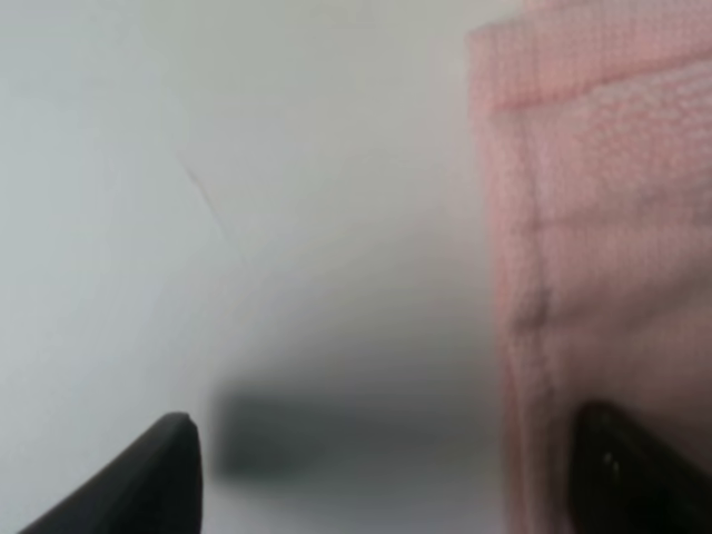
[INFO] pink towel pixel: (601, 223)
